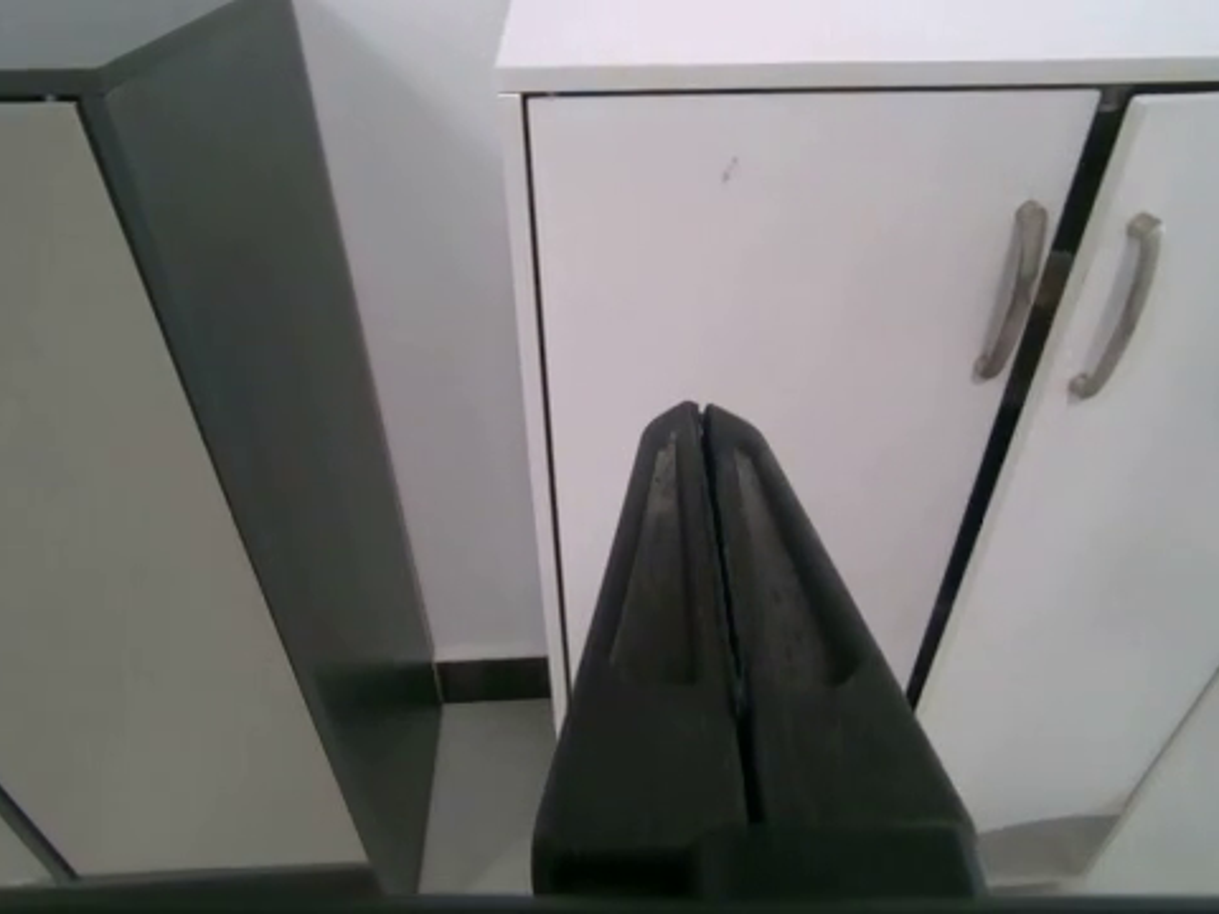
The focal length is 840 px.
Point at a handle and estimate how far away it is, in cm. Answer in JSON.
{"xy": [1029, 214], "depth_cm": 35.1}
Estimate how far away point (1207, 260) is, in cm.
37.4
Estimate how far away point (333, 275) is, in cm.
59.1
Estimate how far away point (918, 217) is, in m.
0.352
